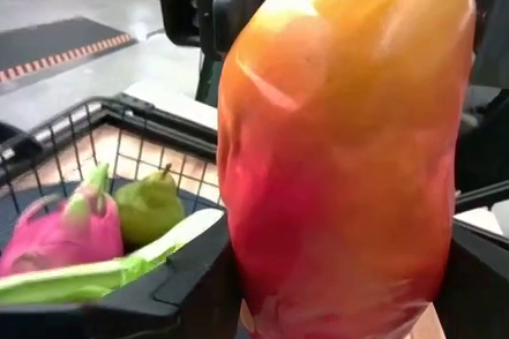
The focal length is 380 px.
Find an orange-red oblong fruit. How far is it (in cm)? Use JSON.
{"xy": [346, 67], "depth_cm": 6.7}
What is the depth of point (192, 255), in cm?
7.6
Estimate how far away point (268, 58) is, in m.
0.07
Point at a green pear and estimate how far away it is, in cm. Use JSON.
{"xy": [149, 203], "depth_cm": 37.4}
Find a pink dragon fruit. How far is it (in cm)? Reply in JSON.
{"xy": [69, 238], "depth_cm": 28.6}
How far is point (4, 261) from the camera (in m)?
0.27
